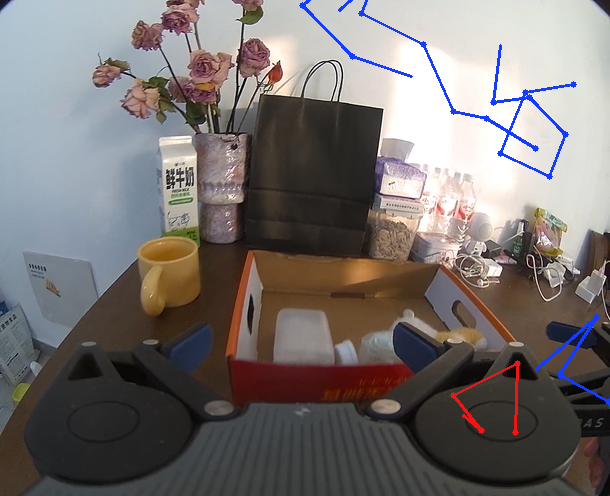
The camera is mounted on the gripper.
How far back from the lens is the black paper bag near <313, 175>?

The depth is 566 millimetres.

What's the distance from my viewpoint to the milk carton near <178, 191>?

507 millimetres or so.

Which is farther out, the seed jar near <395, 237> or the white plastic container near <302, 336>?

I think the seed jar.

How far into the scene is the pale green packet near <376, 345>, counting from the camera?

It's 281 millimetres away.

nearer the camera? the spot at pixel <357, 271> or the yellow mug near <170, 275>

It looks like the yellow mug near <170, 275> is nearer.

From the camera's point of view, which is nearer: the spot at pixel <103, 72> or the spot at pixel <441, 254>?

It looks like the spot at pixel <103, 72> is nearer.

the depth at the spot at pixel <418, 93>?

Somewhere near 582 millimetres.

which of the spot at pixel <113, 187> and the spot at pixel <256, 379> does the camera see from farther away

Looks like the spot at pixel <113, 187>.

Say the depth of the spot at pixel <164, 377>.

I'd estimate 68 millimetres.

